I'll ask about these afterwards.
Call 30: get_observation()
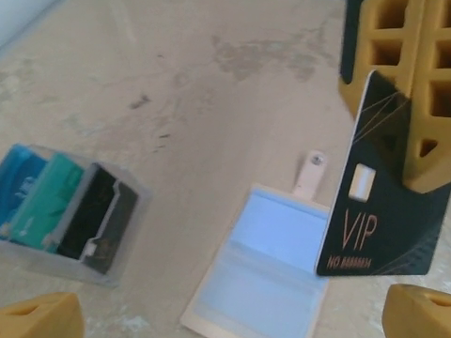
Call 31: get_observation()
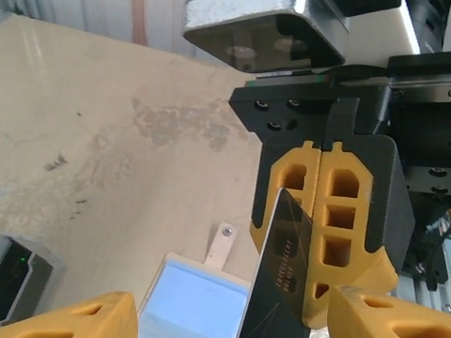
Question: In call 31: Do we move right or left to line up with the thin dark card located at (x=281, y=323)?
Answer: Should be right.

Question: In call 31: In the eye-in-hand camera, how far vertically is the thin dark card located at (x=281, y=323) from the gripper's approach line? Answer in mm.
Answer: Estimate: 23 mm down.

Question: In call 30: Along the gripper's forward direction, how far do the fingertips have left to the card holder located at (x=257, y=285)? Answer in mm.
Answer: About 178 mm.

